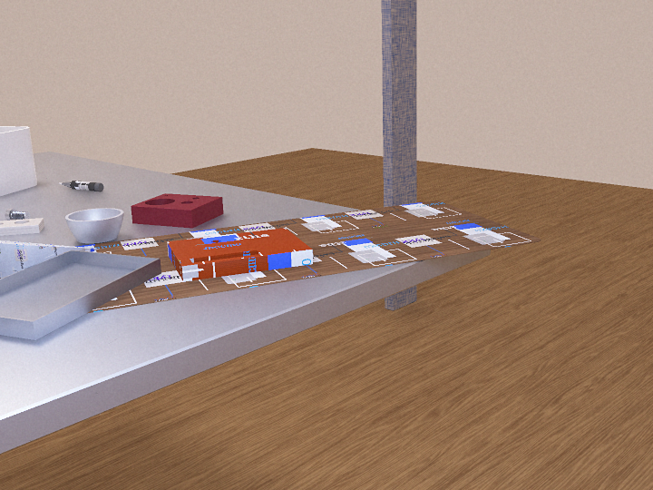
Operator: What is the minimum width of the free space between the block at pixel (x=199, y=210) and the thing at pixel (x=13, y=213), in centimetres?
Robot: 16
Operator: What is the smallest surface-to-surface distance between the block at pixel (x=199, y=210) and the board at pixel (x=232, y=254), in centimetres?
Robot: 12
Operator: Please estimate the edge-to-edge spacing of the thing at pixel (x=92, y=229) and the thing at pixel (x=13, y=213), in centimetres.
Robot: 13
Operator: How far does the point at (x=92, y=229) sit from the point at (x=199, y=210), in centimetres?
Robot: 15
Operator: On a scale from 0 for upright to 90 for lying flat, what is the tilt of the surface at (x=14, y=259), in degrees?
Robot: 0
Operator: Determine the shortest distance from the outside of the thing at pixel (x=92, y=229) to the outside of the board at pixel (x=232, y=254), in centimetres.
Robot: 11
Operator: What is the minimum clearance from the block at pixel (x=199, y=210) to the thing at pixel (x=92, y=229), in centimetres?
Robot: 5
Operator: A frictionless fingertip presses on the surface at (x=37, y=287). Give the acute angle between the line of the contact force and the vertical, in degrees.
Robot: 0
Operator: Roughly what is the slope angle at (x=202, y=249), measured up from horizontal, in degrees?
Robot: 0
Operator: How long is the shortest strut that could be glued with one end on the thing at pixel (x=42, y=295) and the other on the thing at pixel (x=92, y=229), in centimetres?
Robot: 8
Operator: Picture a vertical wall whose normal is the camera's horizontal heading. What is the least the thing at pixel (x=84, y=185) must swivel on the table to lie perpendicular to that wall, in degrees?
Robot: 61
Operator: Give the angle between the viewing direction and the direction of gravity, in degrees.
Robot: 74
